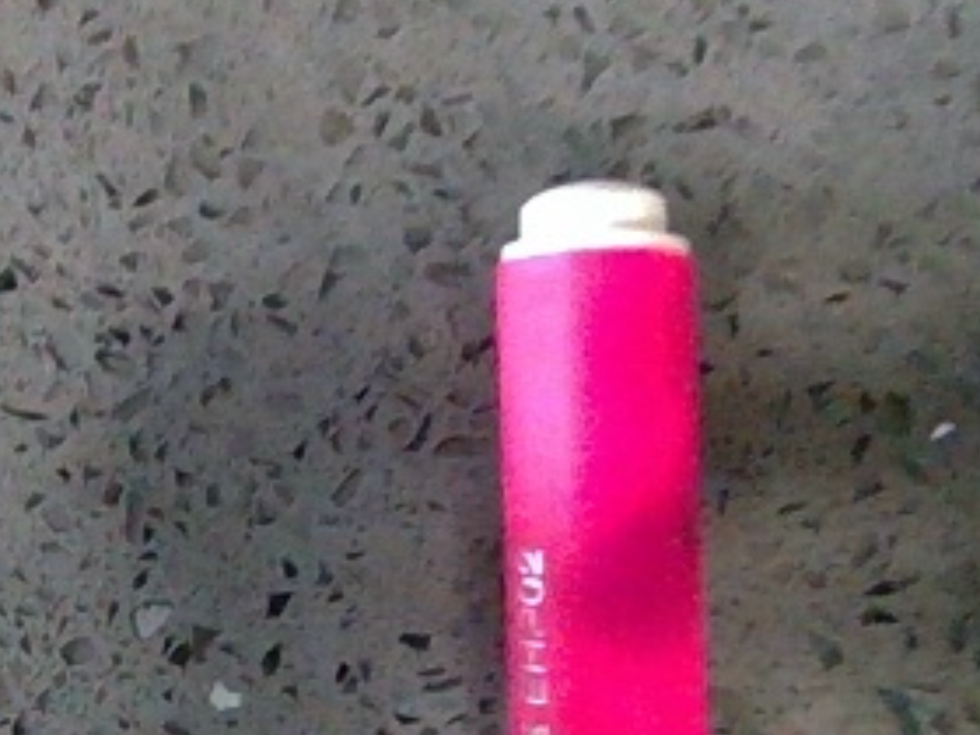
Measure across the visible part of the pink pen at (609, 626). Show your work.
Actual size ≈ 1.4 cm
Endpoints: (509, 630), (701, 624)
Apparent size = √((701 - 509)² + (630 - 624)²) = 192 px
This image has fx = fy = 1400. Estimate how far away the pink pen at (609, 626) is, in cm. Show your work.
Distance = focal length × actual size / apparent size = 1400 × 1.4 / 192 = 10.2 cm
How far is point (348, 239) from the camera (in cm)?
11.9
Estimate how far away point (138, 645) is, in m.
0.12
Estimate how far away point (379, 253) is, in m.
0.12
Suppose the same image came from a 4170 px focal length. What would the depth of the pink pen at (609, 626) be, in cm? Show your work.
Distance = focal length × actual size / apparent size = 4170 × 1.4 / 192 = 30.4 cm
